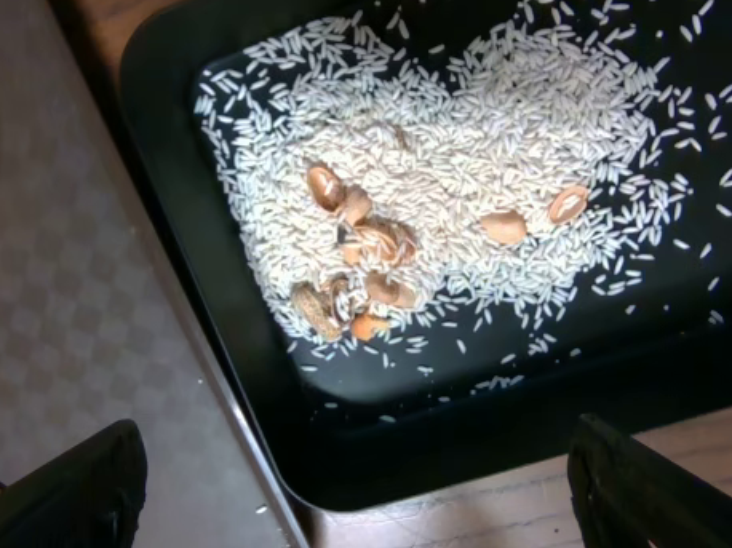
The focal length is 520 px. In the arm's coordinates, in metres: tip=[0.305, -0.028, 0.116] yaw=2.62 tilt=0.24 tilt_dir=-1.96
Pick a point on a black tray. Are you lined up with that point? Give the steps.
Black tray: pixel (665, 366)
Going straight down, the gripper lands at: (358, 303)
Gap right in the picture ≈ 0.126 m
Gap up in the picture ≈ -0.023 m
Picture right, in the arm's axes = (cos(yaw), sin(yaw)) = (cos(2.62), sin(2.62)) = (-0.867, 0.498)
Picture up, in the arm's axes = (-sin(yaw), cos(yaw)) = (-0.498, -0.867)
Move = gap right × picture right + gap up × picture up = 0.126 × (-0.867, 0.498) + (-0.023) × (-0.498, -0.867) = (-0.098, 0.083) m
Goal = tip + move = (0.305, -0.028) + (-0.098, 0.083) = (0.207, 0.055) m
Distance to move = √((-0.098)² + 0.083²) = 0.128 m
Lined up (within 0.02 m)? 0.128 ≥ 0.02, so no
